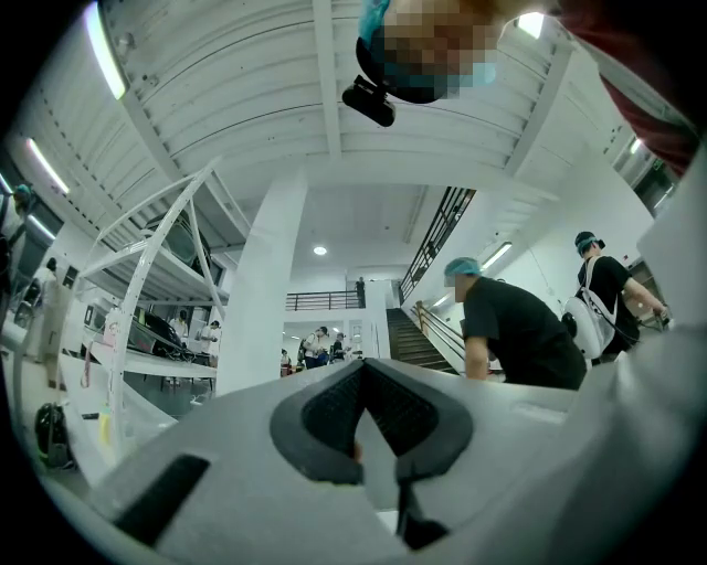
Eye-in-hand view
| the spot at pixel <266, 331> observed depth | 29.8 in |
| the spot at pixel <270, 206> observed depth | 39.8 in |
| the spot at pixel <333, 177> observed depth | 58.2 in |
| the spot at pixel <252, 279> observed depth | 30.4 in |
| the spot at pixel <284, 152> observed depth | 57.2 in |
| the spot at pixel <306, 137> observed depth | 52.3 in |
